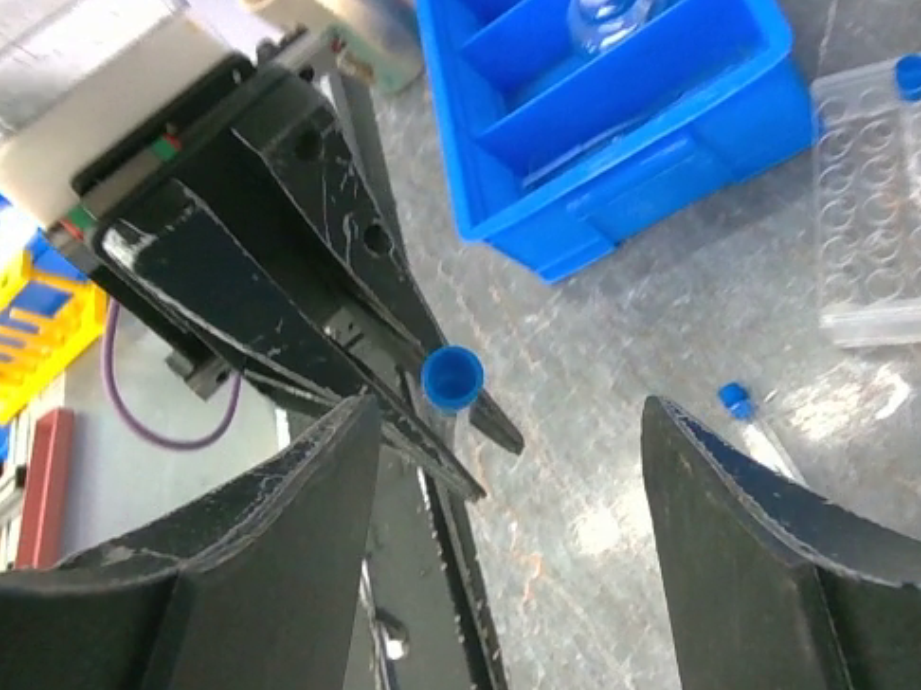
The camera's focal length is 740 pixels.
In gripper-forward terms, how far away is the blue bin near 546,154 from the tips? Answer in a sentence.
Along the gripper's pointing direction, the blue bin near 546,154 lies ahead of the fingertips by 32 cm.
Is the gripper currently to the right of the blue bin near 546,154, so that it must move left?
No
